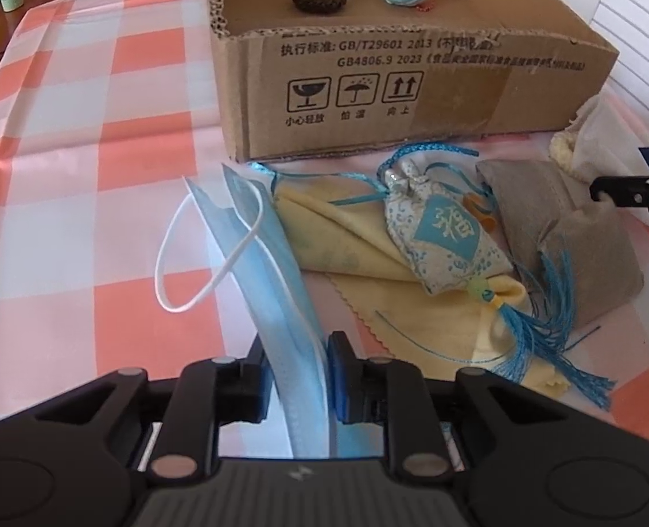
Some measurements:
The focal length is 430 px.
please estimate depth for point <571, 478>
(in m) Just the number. 0.052
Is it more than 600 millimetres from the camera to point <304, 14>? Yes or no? No
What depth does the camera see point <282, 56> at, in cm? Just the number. 16.5
